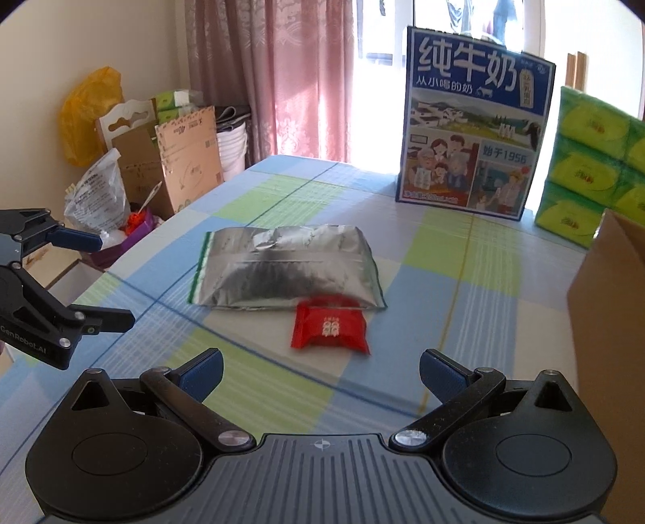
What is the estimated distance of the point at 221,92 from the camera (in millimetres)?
1448

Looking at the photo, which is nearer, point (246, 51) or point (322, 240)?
point (322, 240)

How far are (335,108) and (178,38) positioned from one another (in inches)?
48.15

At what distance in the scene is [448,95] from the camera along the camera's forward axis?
0.333 meters

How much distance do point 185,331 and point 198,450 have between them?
24.9 cm

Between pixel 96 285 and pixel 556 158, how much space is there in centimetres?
70.0

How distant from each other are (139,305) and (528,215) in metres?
0.608

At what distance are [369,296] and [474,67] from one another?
34.3 centimetres

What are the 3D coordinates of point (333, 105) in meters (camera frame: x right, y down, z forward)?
(0.058, -0.822, 1.270)

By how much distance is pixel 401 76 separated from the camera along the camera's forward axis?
1188 mm

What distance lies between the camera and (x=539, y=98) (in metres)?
0.288

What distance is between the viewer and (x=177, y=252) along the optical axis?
1.219ft

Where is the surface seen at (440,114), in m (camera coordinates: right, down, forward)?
(0.167, -0.230, 0.354)

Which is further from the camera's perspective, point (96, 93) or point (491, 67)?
point (96, 93)

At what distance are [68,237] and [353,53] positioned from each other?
1325 mm

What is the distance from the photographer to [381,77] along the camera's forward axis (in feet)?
4.051

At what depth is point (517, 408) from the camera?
60 millimetres

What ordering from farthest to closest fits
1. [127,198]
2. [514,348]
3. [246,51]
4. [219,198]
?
[246,51] → [127,198] → [219,198] → [514,348]

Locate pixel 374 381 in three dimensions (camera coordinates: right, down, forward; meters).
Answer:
(0.043, 0.083, 0.232)

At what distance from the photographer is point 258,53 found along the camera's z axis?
1150mm

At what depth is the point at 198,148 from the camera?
1.086 m

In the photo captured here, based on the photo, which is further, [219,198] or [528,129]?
[219,198]

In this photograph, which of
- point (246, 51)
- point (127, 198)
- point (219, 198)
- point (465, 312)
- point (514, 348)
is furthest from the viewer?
point (246, 51)
